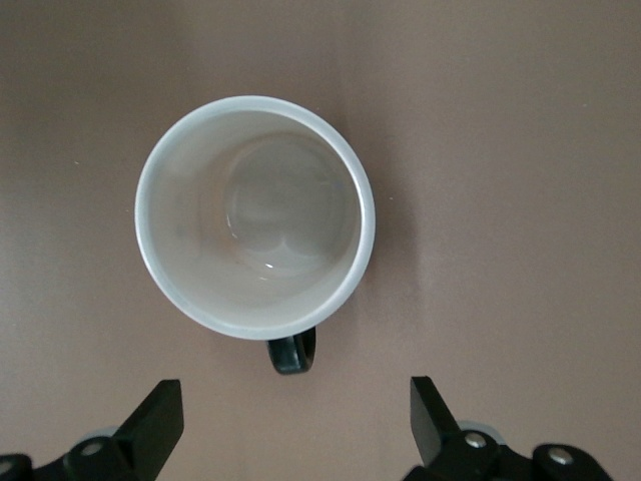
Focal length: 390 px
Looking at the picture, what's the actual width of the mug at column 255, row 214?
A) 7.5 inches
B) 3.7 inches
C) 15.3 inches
B) 3.7 inches
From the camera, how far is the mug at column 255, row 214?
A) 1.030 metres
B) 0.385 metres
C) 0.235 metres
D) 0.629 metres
C) 0.235 metres
